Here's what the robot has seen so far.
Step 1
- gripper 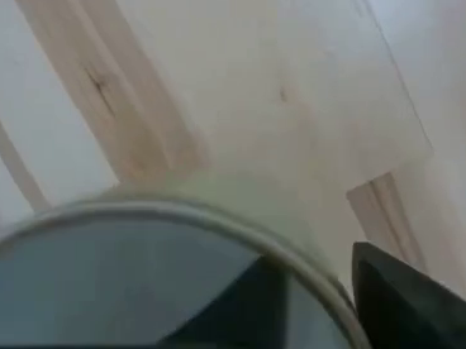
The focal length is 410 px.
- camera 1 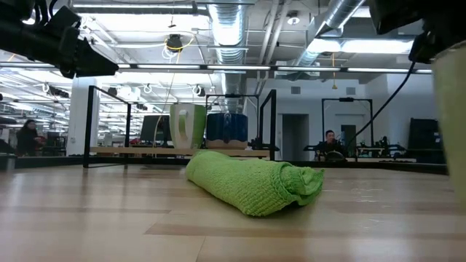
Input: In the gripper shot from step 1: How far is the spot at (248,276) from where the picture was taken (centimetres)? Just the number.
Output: 8.3
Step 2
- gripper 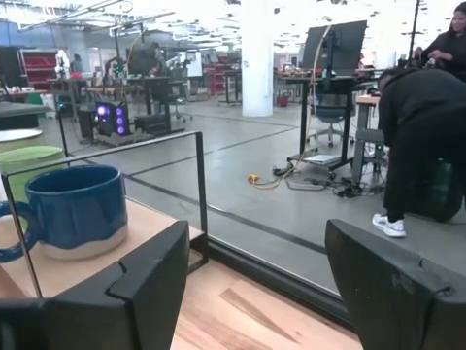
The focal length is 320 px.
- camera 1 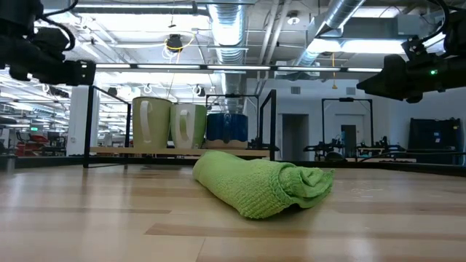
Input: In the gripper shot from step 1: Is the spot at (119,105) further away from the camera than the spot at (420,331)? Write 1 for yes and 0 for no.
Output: 1
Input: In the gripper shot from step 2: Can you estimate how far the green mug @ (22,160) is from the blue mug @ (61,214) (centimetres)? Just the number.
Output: 12.1
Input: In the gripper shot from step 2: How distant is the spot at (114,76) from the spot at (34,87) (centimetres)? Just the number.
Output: 108.9
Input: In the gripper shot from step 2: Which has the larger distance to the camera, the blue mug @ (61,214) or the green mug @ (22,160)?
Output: green mug
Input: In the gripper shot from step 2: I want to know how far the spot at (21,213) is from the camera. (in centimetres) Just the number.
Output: 33.0
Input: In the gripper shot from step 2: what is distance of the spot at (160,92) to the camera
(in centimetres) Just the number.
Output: 494.3
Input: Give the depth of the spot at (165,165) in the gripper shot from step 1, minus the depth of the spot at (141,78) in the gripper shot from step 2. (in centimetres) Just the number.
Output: -454.6
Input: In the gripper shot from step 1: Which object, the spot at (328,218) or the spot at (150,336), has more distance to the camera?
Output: spot at (328,218)
